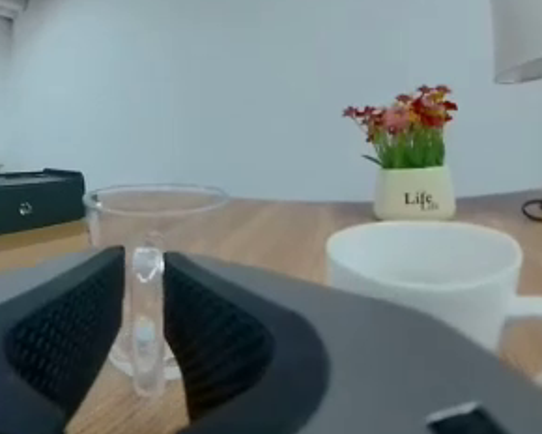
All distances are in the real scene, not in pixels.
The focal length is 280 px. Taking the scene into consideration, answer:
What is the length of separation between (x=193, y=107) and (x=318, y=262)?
3.518ft

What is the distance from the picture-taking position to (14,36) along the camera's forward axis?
1.565 meters

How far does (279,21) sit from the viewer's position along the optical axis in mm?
970

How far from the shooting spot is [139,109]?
1.289m

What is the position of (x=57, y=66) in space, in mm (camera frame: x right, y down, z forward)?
(-1513, -1044, 1436)

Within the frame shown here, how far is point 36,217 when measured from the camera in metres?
0.330

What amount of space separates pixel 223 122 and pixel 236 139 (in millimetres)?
94

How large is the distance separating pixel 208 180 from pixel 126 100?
67.1 centimetres

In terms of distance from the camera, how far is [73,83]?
140.6 centimetres

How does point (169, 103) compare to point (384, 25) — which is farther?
point (169, 103)

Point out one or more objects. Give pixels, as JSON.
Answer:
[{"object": "thin glass handle", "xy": [146, 300]}, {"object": "white cup", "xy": [436, 277]}]

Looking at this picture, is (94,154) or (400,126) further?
(94,154)

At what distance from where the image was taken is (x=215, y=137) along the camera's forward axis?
3.930 ft

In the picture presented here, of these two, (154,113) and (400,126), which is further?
(154,113)

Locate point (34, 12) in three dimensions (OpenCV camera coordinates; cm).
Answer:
(-195.1, -171.3, 138.9)

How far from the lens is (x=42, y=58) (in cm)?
147.2

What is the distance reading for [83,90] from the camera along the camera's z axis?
4.570 feet

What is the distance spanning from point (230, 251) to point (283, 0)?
103.5 centimetres
